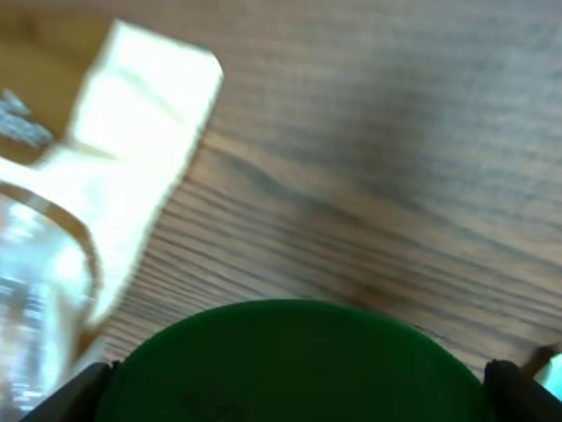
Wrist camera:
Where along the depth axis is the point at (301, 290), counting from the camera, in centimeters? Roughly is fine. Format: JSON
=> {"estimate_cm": 21}
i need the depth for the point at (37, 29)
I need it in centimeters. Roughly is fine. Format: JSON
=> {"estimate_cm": 21}
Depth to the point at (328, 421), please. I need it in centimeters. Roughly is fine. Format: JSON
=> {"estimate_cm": 8}
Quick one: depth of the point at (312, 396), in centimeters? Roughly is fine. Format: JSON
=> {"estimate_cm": 8}
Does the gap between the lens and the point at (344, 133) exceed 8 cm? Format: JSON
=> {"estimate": true}
